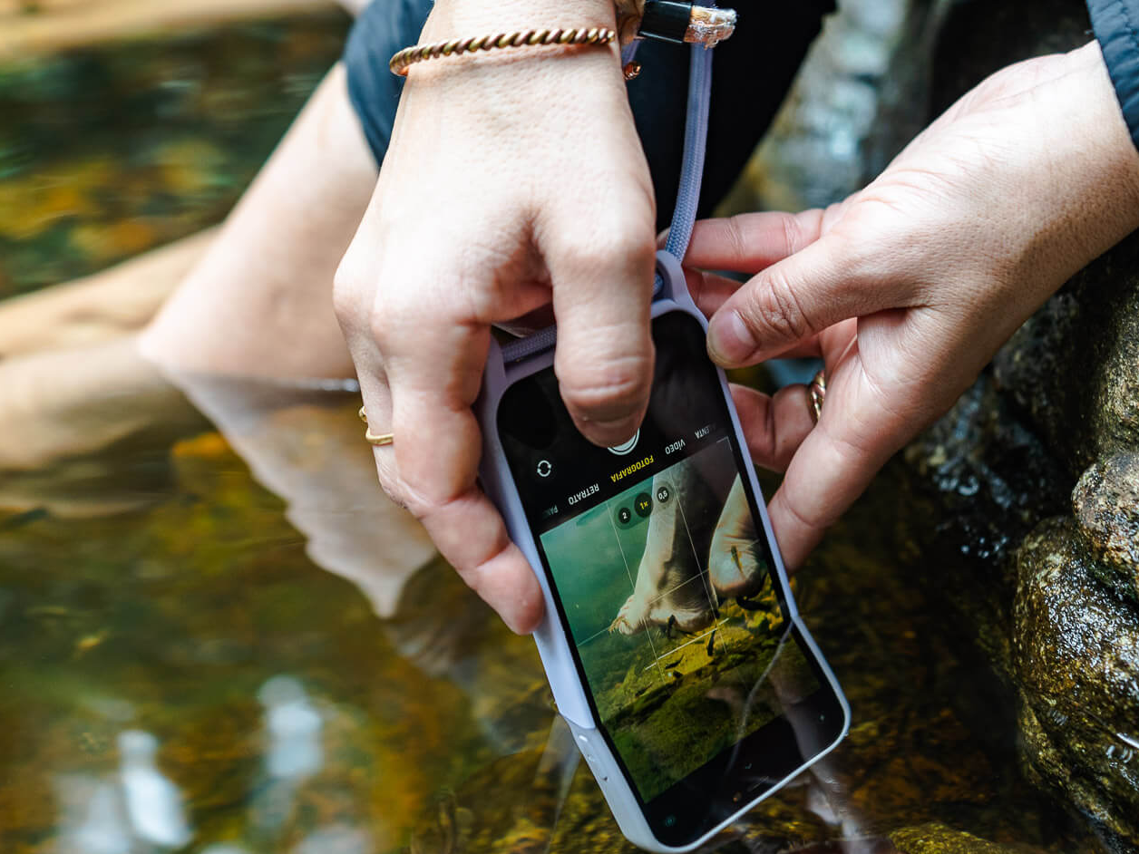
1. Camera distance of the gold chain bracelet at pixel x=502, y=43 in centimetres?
From the lens, the gold chain bracelet at pixel x=502, y=43 is about 29.8 cm away.
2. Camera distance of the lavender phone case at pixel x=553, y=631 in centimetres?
From the lens, the lavender phone case at pixel x=553, y=631 is about 33.9 cm away.
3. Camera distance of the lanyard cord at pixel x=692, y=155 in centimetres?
From the lens, the lanyard cord at pixel x=692, y=155 is about 35.3 cm away.
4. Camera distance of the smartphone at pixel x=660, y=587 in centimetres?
From the lens, the smartphone at pixel x=660, y=587 is about 35.6 cm away.
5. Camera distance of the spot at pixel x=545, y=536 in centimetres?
From the lens, the spot at pixel x=545, y=536 is about 33.8 cm away.
